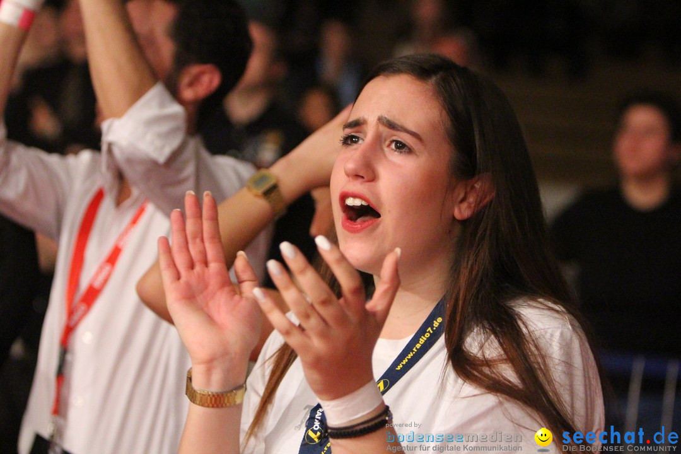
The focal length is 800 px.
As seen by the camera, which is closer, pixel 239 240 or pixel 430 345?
pixel 430 345

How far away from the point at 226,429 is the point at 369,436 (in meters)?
0.38

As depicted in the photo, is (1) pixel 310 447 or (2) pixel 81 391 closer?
(1) pixel 310 447

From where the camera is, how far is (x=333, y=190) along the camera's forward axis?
174 cm

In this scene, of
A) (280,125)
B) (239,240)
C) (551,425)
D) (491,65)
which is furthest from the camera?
(491,65)

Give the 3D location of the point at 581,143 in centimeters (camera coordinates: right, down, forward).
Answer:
(234, -81, 777)

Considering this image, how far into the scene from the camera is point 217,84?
94.4 inches

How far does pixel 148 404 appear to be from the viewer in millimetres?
2133

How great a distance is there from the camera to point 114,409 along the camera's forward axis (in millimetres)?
2115

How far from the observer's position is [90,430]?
2.10 metres

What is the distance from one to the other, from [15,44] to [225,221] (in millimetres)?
763

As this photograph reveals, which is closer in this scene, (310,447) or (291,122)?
(310,447)

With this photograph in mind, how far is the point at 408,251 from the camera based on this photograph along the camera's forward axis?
168 cm

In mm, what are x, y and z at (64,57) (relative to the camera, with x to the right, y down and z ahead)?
(-1864, -1142, 5398)

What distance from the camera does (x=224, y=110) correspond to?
162 inches

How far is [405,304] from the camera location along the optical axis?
1.78 metres

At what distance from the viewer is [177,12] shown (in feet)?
7.61

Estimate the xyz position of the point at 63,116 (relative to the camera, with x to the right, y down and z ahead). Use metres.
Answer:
(-1.25, -0.50, 3.61)

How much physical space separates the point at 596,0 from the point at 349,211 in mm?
7650

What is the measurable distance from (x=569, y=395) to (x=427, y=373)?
0.91 ft

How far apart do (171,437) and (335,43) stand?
183 inches

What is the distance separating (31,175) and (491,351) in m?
1.44

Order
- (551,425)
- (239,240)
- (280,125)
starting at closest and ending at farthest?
(551,425)
(239,240)
(280,125)
